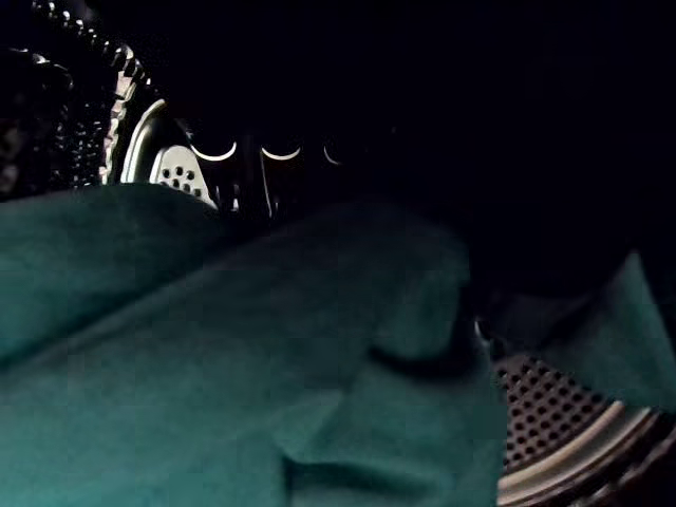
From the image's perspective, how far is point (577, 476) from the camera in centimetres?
31.7

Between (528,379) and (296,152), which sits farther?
(528,379)

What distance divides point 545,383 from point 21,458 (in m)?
0.397

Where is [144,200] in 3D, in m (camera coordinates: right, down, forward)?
(-0.040, -0.013, 0.065)

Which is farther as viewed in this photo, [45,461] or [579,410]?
[579,410]

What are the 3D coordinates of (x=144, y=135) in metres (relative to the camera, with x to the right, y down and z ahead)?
(-0.218, -0.138, 0.350)

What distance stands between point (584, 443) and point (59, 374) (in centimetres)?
42.6

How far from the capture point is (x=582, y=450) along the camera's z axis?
32.0cm

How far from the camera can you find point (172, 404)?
0.047 metres

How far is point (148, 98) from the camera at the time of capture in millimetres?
335

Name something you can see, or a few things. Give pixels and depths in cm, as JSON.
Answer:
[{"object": "dark teal cloth", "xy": [243, 348], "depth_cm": 5.1}]

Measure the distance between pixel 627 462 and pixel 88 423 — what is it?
16.69 inches

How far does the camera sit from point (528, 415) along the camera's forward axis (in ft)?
1.115

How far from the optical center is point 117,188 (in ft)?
0.209

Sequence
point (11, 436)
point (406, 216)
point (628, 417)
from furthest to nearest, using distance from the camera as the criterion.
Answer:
point (628, 417) > point (406, 216) > point (11, 436)

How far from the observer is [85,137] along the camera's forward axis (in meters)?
0.315

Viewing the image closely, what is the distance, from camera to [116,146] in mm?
341
